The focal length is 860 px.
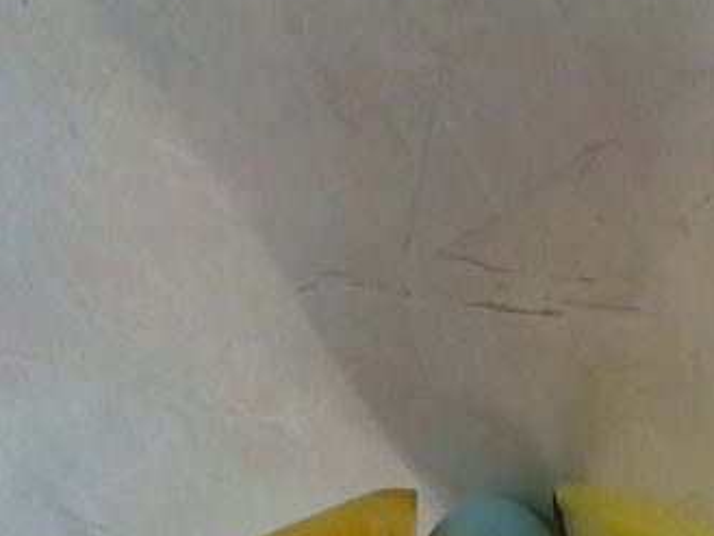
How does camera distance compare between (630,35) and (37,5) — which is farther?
(37,5)

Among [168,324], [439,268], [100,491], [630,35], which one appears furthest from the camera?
[100,491]

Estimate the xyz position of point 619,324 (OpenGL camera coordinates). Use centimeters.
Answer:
(2.4, -0.5, -7.7)

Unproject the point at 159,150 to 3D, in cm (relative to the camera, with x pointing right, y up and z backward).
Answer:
(-2.3, 1.4, -10.2)

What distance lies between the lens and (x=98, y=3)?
0.316 ft

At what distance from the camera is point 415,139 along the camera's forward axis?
8.1cm

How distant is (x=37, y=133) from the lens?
0.114 meters

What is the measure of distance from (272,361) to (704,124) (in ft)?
0.205

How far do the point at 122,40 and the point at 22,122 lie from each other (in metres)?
0.025

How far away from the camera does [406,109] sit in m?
0.080

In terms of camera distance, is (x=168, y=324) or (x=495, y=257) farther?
(x=168, y=324)

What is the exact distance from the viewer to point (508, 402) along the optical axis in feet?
0.295

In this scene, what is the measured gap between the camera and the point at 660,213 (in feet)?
0.229

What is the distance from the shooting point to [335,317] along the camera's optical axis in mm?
99

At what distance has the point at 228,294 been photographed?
4.22 inches

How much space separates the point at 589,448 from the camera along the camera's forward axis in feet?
0.284

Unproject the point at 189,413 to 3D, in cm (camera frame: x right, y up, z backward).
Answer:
(-2.3, -2.0, -12.4)

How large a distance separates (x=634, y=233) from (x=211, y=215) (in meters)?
0.051

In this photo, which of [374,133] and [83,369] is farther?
[83,369]

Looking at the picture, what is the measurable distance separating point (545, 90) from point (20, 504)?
139 mm

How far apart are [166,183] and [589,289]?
0.173 ft

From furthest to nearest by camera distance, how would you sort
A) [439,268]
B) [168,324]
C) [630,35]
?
[168,324], [439,268], [630,35]
